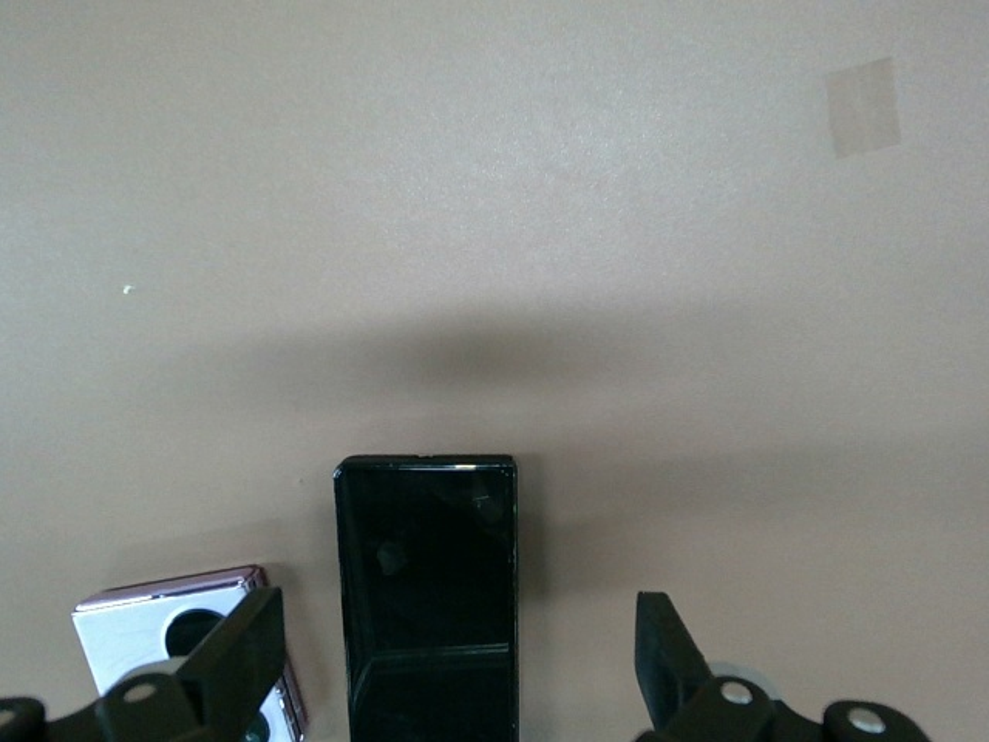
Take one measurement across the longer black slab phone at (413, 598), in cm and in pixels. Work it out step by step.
Real size ≈ 6.9 cm
Opposite edges: (343, 599), (516, 598)
Apparent size = √((516 − 343)² + (599 − 598)²) = 173 px
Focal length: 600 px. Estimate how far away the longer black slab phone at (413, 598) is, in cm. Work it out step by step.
Distance = focal length × real size / apparent size = 600 × 6.9 / 173 = 23.9 cm
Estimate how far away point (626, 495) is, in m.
0.240
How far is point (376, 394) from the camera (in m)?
0.234
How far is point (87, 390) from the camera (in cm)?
23.5
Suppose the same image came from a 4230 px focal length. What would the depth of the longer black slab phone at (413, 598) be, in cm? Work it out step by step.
Distance = focal length × real size / apparent size = 4230 × 6.9 / 173 = 168.7 cm
